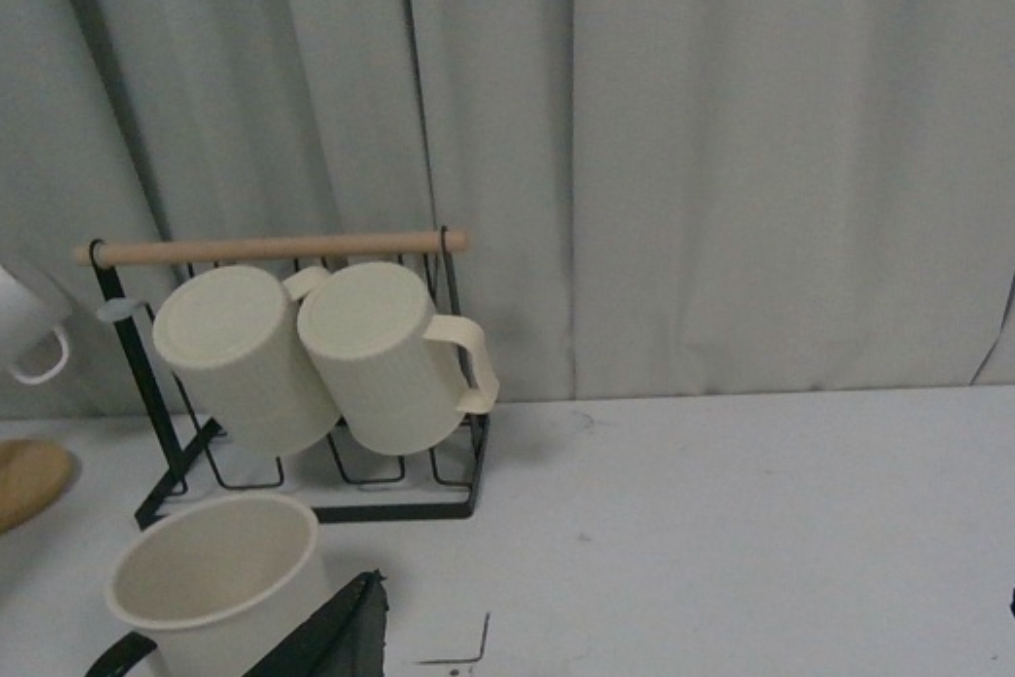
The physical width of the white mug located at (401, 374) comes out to 9 cm.
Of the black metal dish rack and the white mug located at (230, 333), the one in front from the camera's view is the white mug.
